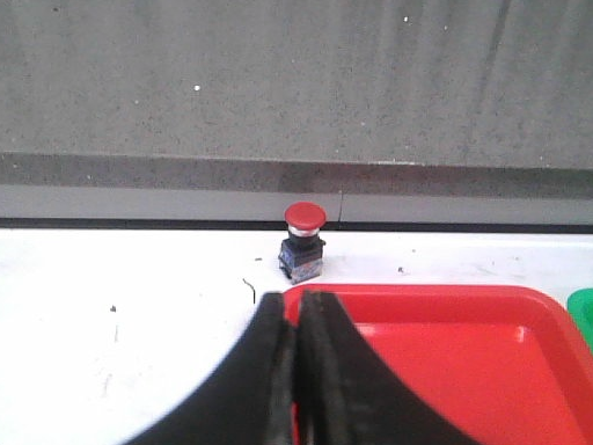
[INFO] distant one of the point at x=331, y=220, the point at x=331, y=366: point at x=331, y=220
[INFO] the point at x=393, y=374 range from camera (meters): 0.09
[INFO] the point at x=228, y=111 observed depth (meters): 0.63
